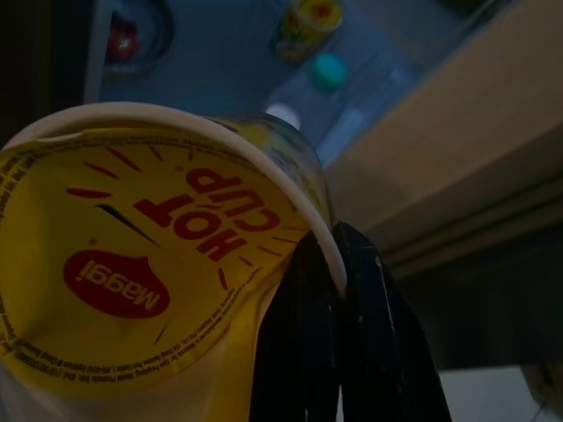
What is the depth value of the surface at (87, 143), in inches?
approximately 3.3 inches
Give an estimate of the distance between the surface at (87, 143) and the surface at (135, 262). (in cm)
approximately 4.8 centimeters
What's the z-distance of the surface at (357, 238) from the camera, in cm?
approximately 8.5 centimeters
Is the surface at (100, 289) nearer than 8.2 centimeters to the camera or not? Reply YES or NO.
NO
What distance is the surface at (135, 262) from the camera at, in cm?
approximately 12.2 centimeters
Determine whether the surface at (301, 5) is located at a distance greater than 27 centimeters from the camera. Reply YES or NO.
YES
